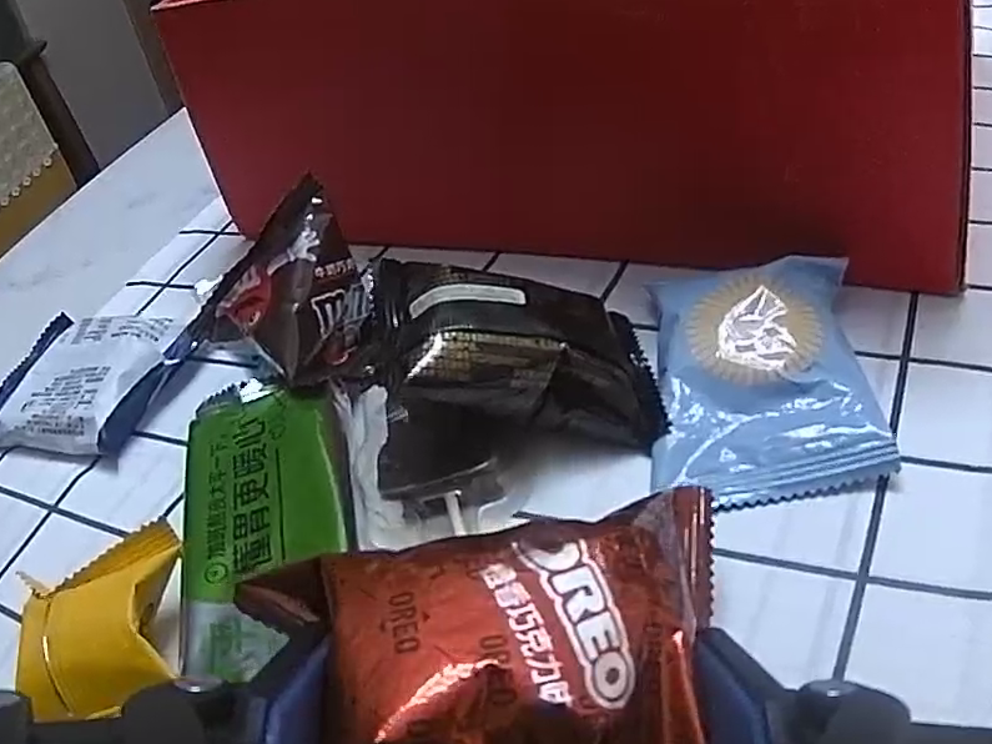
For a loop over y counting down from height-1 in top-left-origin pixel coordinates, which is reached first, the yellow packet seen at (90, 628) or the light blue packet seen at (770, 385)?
the yellow packet
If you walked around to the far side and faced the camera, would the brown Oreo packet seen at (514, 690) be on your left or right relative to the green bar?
left
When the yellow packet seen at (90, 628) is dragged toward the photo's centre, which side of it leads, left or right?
right
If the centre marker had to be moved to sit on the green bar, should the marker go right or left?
left
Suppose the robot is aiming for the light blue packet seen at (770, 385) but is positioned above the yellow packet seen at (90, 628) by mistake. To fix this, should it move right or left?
right
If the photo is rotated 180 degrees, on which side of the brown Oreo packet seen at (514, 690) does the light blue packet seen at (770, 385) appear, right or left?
left
